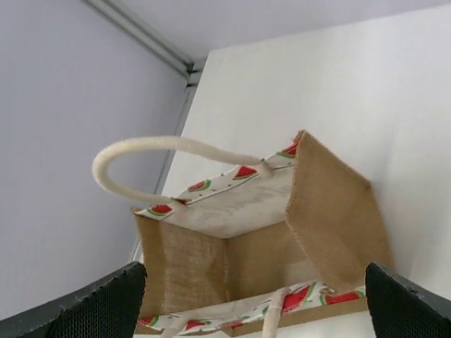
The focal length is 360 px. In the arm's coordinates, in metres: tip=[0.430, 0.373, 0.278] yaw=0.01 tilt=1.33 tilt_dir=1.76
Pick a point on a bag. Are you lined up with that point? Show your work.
Bag: at (290, 223)
Where the gripper would land if lowered vertically: (411, 326)
Gap right in the picture ≈ -0.035 m
Gap up in the picture ≈ 0.059 m
Picture right, in the arm's axes = (cos(yaw), sin(yaw)) = (cos(0.01), sin(0.01)) = (1.000, 0.010)
Picture up, in the arm's axes = (-sin(yaw), cos(yaw)) = (-0.010, 1.000)
Move = gap right · picture right + gap up · picture up = -0.035 · (1.000, 0.010) + 0.059 · (-0.010, 1.000) = (-0.036, 0.059) m
Goal = tip + move = (0.430, 0.373) + (-0.036, 0.059) = (0.394, 0.432) m
Distance to move = √((-0.036)² + 0.059²) = 0.069 m
Lined up (within 0.02 m)? 0.069 ≥ 0.02, so no
